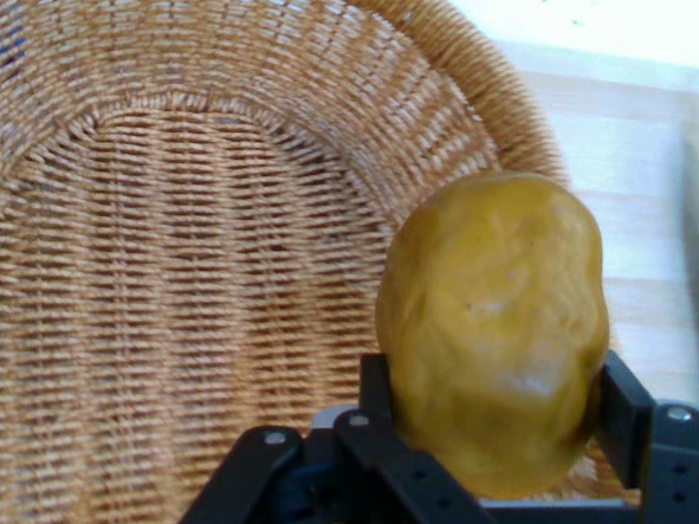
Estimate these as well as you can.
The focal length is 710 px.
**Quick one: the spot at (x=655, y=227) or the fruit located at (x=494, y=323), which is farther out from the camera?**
the spot at (x=655, y=227)

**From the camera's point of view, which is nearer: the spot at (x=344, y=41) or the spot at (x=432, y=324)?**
the spot at (x=432, y=324)

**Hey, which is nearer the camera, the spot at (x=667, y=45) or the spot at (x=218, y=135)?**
the spot at (x=218, y=135)

